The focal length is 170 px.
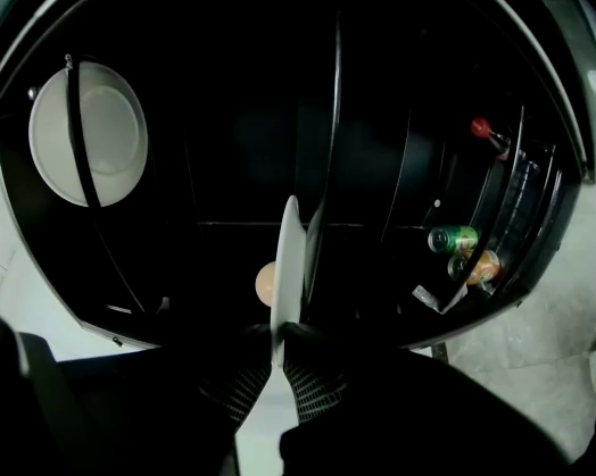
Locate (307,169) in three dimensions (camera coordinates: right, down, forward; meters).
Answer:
(0.020, -0.131, 0.318)

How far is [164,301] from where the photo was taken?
203 millimetres

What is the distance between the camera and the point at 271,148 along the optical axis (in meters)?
0.297

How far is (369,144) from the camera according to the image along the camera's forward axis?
1.020ft

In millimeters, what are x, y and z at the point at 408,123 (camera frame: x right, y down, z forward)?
(234, -236, 290)

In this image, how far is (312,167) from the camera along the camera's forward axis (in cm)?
31.7

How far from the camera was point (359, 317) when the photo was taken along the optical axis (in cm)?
22.5

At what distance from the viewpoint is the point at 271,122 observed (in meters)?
0.271

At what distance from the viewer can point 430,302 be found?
0.745ft

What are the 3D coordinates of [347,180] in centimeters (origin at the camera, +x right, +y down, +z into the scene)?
(10.4, -12.1, 34.7)

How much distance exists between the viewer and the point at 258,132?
0.915 ft

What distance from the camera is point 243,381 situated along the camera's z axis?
2.79 inches
